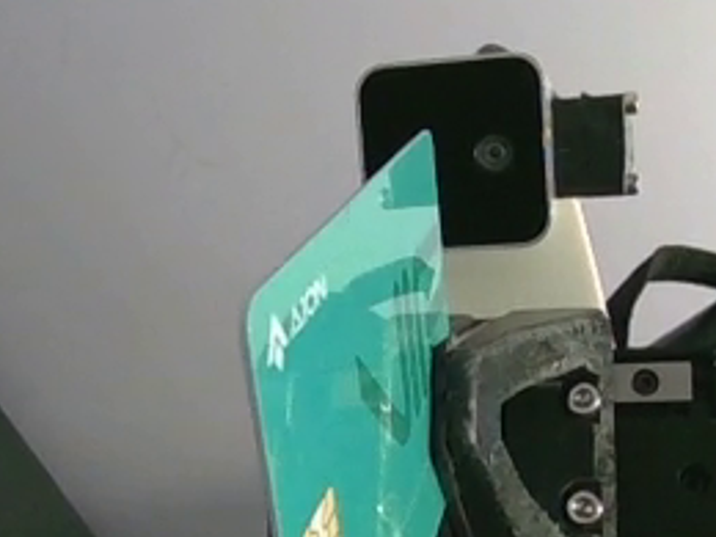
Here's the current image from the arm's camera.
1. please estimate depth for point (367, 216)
About 116 mm.
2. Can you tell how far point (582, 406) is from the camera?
About 199 mm.
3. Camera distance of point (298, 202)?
About 776 mm.
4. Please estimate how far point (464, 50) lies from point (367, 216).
About 666 mm.
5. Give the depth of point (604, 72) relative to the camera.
About 751 mm.
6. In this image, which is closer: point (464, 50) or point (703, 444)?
Point (703, 444).
